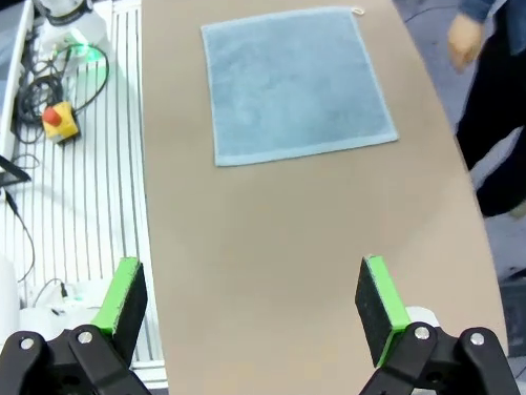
(1) Is the blue-grey towel more than 0.8 meters in width? Yes or no?
Solution: No
(2) How far back from the lens is the blue-grey towel, in m? Answer in a sentence.
Solution: The blue-grey towel appears at a camera distance of 0.726 meters.
